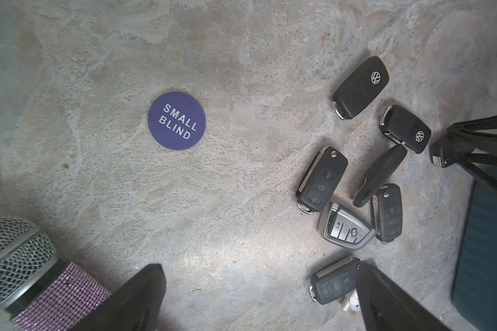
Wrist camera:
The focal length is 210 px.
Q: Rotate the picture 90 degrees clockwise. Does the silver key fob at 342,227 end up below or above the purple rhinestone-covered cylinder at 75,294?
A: below
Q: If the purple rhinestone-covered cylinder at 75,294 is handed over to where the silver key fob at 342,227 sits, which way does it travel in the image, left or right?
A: right
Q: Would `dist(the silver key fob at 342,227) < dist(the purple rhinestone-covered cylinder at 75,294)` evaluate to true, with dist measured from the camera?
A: no
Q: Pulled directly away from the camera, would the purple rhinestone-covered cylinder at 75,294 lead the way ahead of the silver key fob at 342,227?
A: no
